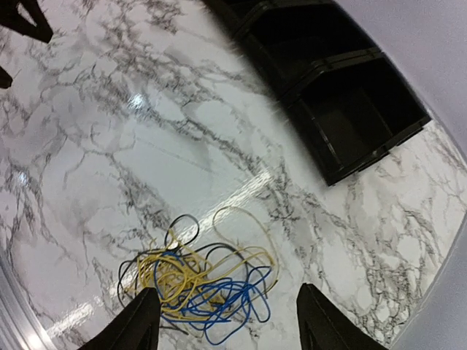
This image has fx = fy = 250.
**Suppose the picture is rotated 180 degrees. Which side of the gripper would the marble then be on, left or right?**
right

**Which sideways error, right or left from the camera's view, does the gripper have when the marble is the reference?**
right

